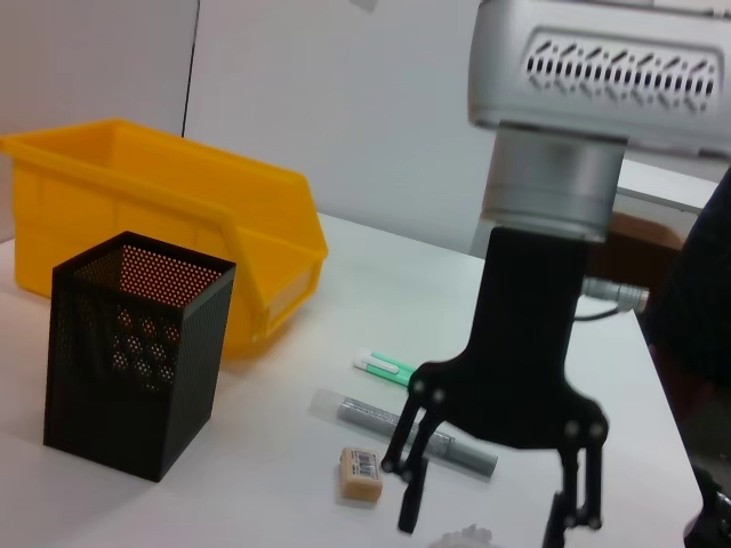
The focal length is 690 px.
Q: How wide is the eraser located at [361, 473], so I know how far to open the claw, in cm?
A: 2.5 cm
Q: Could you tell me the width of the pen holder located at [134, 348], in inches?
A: 3.9 in
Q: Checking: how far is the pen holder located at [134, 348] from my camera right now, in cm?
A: 35.6 cm
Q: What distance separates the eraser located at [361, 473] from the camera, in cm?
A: 40.7 cm
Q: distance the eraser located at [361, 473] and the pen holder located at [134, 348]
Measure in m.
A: 0.148 m
